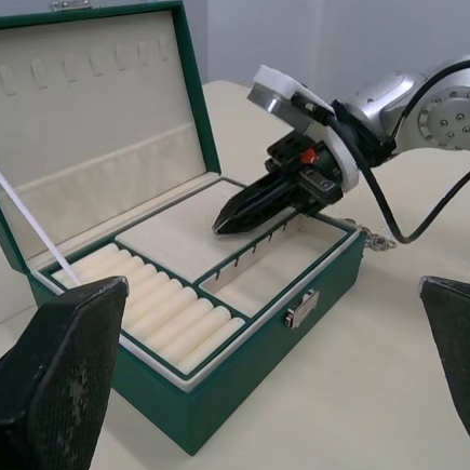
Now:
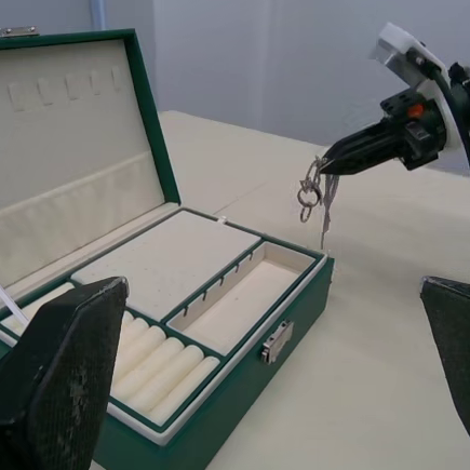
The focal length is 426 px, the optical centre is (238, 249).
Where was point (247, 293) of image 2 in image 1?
[279, 262]
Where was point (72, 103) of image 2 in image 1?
[121, 73]
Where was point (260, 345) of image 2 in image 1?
[285, 310]
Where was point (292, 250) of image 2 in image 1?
[325, 222]
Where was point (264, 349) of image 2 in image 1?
[288, 314]
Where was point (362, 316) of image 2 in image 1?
[392, 291]
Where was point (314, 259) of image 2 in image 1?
[346, 233]
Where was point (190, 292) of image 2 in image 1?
[223, 258]
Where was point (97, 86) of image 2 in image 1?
[145, 58]
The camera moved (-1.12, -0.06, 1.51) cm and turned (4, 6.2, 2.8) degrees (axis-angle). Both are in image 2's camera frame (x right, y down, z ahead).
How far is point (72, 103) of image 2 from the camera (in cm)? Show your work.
In image 1: (121, 73)
Lens distortion: small
Without the rotation = (121, 73) rotated by (-4, -6.2, -2.8) degrees = (66, 108)
Parallax in x = 66 - 72 = -6 px, too small to triangulate
Depth by eye ≈ 33.8 cm
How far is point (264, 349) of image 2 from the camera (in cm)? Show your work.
In image 1: (288, 314)
Lens distortion: small
Without the rotation = (288, 314) rotated by (-4, -6.2, -2.8) degrees = (246, 343)
Parallax in x = 246 - 264 = -18 px
Pixels from centre = 246 - 238 = 8 px
Depth = (focal length × move right - pixels from centre × move ahead) / parallax = (426 × (-1.12) - 8 × 1.51) / (-18) = (-477.12 - 12.08) / (-18) = -489.2 / (-18) = 27.2 cm
